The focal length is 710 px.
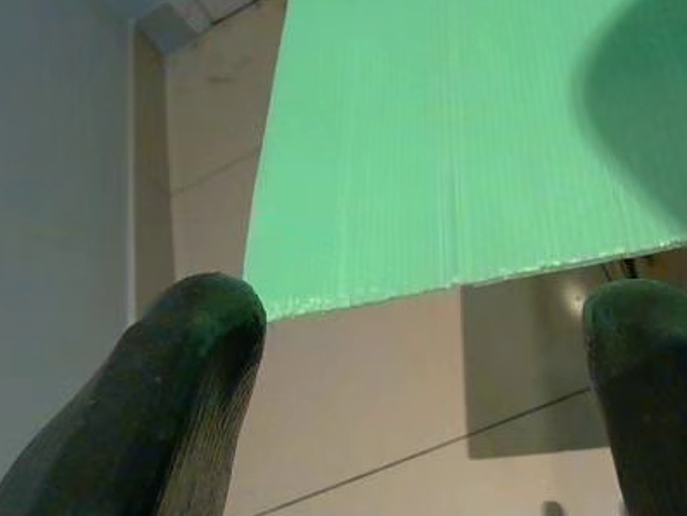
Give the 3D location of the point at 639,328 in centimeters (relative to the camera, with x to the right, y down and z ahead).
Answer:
(3.6, 0.9, 8.4)

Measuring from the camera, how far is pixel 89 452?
0.062 metres

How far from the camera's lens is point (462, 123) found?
0.790 ft

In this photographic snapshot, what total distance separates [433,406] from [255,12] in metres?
0.753

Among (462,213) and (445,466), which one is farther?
(445,466)

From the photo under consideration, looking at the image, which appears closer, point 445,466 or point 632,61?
point 632,61

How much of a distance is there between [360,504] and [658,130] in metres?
0.632

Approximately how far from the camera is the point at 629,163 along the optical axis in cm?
19.7

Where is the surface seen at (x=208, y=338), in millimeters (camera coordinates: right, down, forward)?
(-15, 9, 79)

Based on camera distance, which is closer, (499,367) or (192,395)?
(192,395)

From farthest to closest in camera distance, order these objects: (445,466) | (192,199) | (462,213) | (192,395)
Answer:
1. (192,199)
2. (445,466)
3. (462,213)
4. (192,395)

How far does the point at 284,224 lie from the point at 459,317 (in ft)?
1.854

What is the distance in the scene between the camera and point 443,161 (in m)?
0.236

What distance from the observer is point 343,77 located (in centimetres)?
29.0

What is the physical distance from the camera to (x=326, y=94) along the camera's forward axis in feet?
0.950

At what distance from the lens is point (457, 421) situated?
74.6 centimetres

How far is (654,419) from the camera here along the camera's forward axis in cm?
7.7

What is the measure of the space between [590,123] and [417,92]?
0.073 metres

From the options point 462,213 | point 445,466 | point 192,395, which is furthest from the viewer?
point 445,466

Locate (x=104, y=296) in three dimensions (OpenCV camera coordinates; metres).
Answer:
(-0.287, 0.047, 0.854)

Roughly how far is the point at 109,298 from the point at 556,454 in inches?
21.26

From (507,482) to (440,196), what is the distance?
543 mm

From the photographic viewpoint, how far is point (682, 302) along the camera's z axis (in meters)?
0.087
